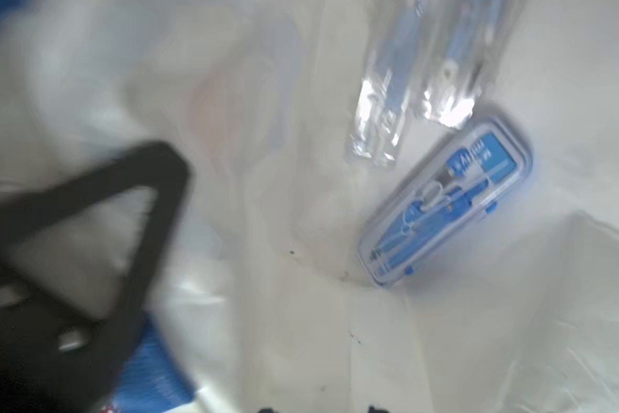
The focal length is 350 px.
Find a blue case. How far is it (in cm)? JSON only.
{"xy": [480, 164], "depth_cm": 23.3}
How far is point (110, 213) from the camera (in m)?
0.120
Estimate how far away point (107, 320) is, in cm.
11.5
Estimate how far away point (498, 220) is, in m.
0.253
